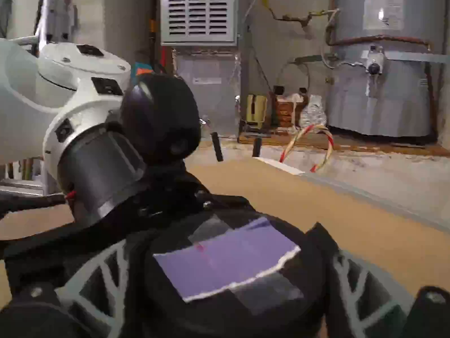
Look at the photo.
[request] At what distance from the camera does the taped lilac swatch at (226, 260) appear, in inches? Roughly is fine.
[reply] about 4 in
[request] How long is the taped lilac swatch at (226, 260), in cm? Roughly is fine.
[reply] about 5 cm
